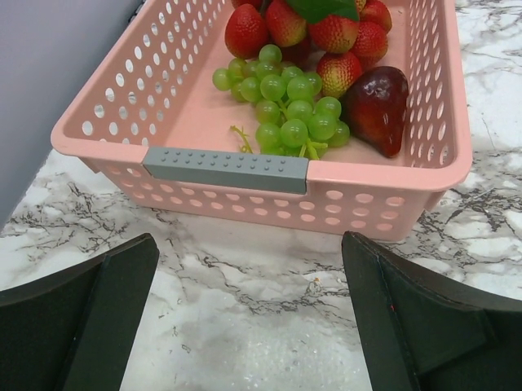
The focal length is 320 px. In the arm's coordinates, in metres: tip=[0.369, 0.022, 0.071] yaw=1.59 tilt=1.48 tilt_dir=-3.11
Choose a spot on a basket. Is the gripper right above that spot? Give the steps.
Basket: pixel (383, 175)
Where the gripper would land: (265, 283)
Error right in the image ≈ 0.060 m
Error up in the image ≈ 0.013 m
Image right, in the arm's axes = (cos(yaw), sin(yaw)) = (cos(1.59), sin(1.59)) = (-0.019, 1.000)
Image up, in the arm's axes = (-sin(yaw), cos(yaw)) = (-1.000, -0.019)
Move = error right × image right + error up × image up = 0.060 × (-0.019, 1.000) + 0.013 × (-1.000, -0.019) = (-0.014, 0.060) m
Target = tip + move = (0.369, 0.022) + (-0.014, 0.060) = (0.355, 0.082) m
Distance to move = √((-0.014)² + 0.060²) = 0.062 m
Lined up (within 0.02 m)? 0.062 ≥ 0.02, so no
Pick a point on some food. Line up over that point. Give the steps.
Food: pixel (290, 113)
Where the gripper would land: (265, 283)
Error right in the image ≈ 0.025 m
Error up in the image ≈ 0.104 m
Image right, in the arm's axes = (cos(yaw), sin(yaw)) = (cos(1.59), sin(1.59)) = (-0.019, 1.000)
Image up, in the arm's axes = (-sin(yaw), cos(yaw)) = (-1.000, -0.019)
Move = error right × image right + error up × image up = 0.025 × (-0.019, 1.000) + 0.104 × (-1.000, -0.019) = (-0.104, 0.023) m
Target = tip + move = (0.369, 0.022) + (-0.104, 0.023) = (0.265, 0.045) m
Distance to move = √((-0.104)² + 0.023²) = 0.107 m
Lined up to begin with (within 0.02 m)? 0.107 ≥ 0.02, so no
